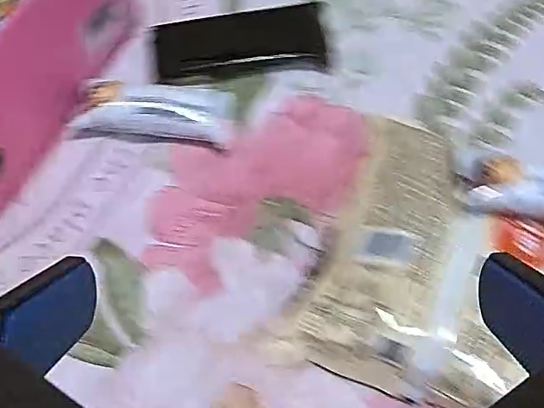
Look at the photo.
[request] Toward the small silver packet near <150, 116>, does the large pale bag near <383, 254> need to move up or down in the image?
[reply] up
[request] For the small silver packet near <150, 116> to end up at the black packet near <241, 42>, does it shift right or left?
[reply] right
[request] is the large pale bag near <383, 254> down or up from the pink box near <21, 116> in the frame
[reply] down
[request] To bring the large pale bag near <383, 254> to the pink box near <21, 116>, should the robot move it toward the left or the right side of the image?
[reply] left
[request] To reach the black packet near <241, 42> in this image, which way should the pink box near <21, 116> go vertically?
[reply] up
